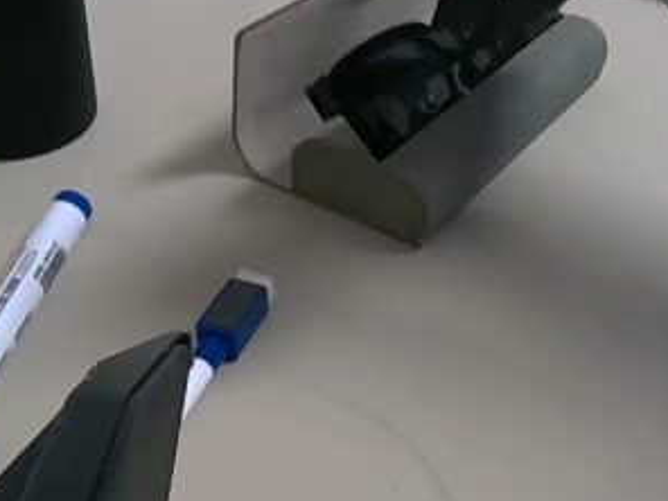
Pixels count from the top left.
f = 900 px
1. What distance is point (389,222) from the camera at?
319mm
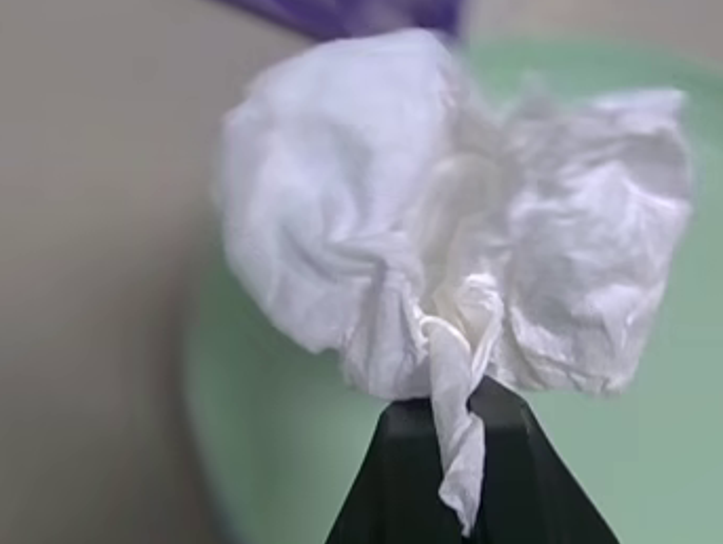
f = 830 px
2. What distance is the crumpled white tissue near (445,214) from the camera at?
123mm
